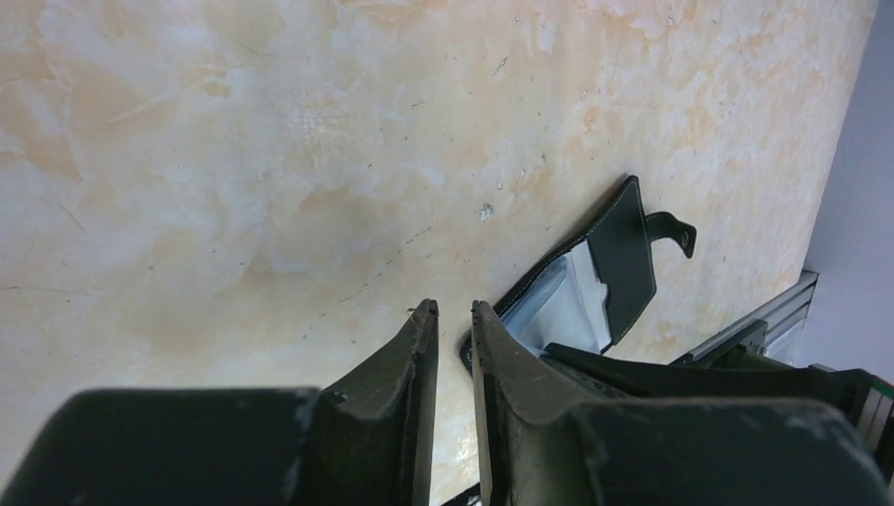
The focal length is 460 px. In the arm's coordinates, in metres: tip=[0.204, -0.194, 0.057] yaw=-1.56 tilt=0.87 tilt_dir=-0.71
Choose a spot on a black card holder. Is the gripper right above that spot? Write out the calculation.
Black card holder: at (619, 234)
Spot straight below the gripper: (381, 276)
Error right in the picture ≈ 0.165 m
Error up in the picture ≈ -0.004 m
Picture right, in the arm's axes = (cos(yaw), sin(yaw)) = (cos(-1.56), sin(-1.56)) = (0.011, -1.000)
Picture up, in the arm's axes = (-sin(yaw), cos(yaw)) = (1.000, 0.011)
Move = error right × picture right + error up × picture up = 0.165 × (0.011, -1.000) + (-0.004) × (1.000, 0.011) = (-0.002, -0.165) m
New position = tip + move = (0.204, -0.194) + (-0.002, -0.165) = (0.202, -0.359) m
Distance to move = √((-0.002)² + (-0.165)²) = 0.165 m
Lined up (within 0.02 m)? 0.165 ≥ 0.02, so no
